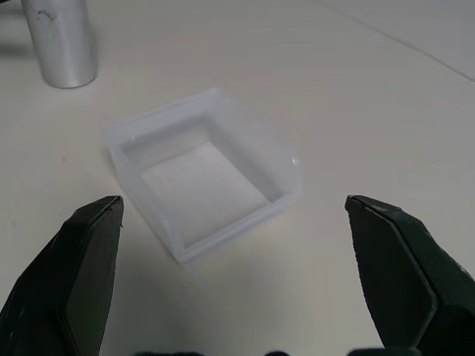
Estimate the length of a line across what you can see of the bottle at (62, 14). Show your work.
True size: about 4.8 cm
Edges: (28, 23), (86, 9)
Apparent size = sqrt((86 - 28)^2 + (23 - 9)^2) = 60 px
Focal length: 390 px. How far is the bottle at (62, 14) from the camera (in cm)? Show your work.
Depth = focal length * true size / apparent size = 390 * 4.8 / 60 = 31.2 cm
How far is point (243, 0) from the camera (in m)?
0.482
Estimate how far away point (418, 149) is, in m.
0.302
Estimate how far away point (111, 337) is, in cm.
20.0
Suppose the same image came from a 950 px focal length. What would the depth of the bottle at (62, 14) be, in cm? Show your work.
Depth = focal length * true size / apparent size = 950 * 4.8 / 60 = 76.0 cm
